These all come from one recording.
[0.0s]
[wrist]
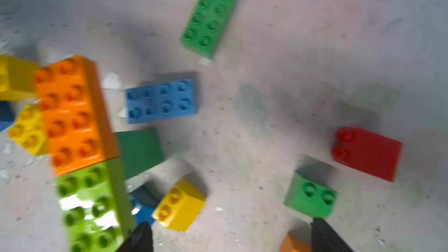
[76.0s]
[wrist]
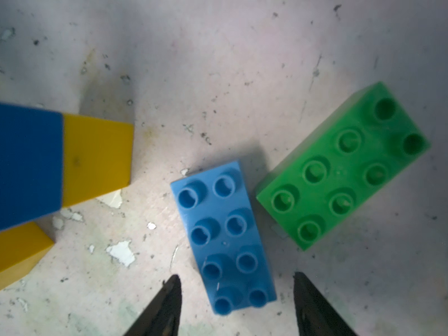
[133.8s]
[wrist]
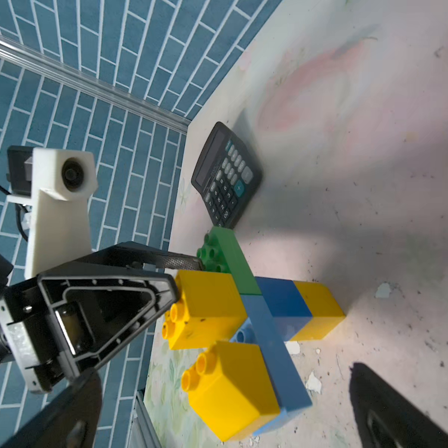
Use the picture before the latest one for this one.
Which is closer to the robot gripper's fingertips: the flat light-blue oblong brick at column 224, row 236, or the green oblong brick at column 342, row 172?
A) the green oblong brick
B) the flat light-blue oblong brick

B

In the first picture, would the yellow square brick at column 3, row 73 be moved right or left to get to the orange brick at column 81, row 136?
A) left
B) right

B

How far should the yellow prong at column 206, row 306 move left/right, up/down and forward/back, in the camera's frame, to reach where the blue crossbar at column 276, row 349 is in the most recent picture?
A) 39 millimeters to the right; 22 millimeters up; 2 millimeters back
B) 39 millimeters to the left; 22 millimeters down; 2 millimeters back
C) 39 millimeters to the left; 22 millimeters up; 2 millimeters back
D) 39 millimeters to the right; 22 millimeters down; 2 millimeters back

D

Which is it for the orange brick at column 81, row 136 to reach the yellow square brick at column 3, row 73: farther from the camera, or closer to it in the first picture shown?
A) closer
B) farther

B

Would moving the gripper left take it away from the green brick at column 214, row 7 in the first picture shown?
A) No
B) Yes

A

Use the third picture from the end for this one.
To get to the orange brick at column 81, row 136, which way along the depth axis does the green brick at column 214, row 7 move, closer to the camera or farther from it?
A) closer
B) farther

A

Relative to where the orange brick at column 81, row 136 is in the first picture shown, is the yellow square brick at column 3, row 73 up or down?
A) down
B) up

B

